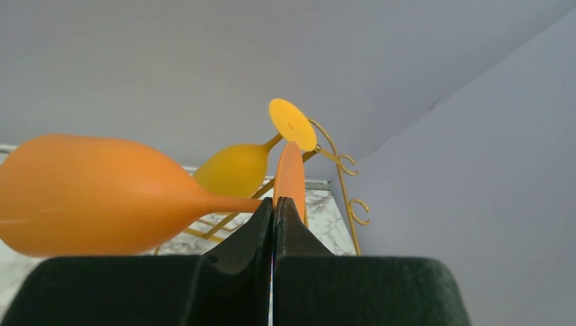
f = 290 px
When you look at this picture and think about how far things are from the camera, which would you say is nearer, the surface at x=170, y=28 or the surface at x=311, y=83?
the surface at x=170, y=28
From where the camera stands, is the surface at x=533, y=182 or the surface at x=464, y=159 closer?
the surface at x=533, y=182
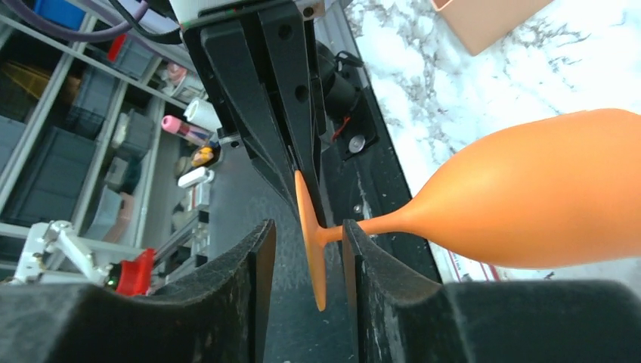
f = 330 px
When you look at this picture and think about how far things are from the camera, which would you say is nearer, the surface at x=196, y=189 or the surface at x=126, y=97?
the surface at x=196, y=189
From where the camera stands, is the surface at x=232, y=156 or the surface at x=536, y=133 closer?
the surface at x=536, y=133
